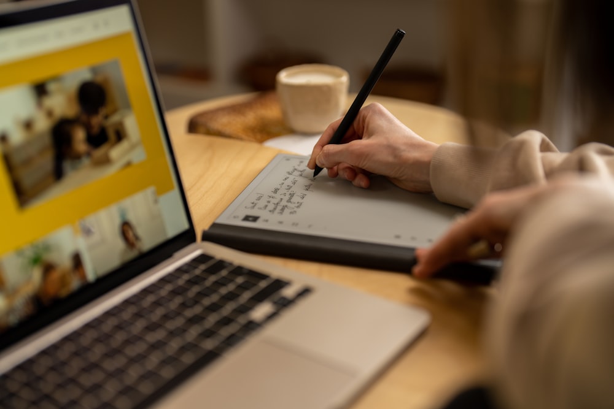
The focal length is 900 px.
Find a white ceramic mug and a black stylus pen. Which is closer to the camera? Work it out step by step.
White ceramic mug: at (312, 95), depth ≈ 95.4 cm
Black stylus pen: at (365, 91), depth ≈ 83.9 cm
Depths: 83.9 < 95.4
Answer: black stylus pen
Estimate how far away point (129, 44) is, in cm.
67.9
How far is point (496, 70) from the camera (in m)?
0.596
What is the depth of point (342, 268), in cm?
70.3
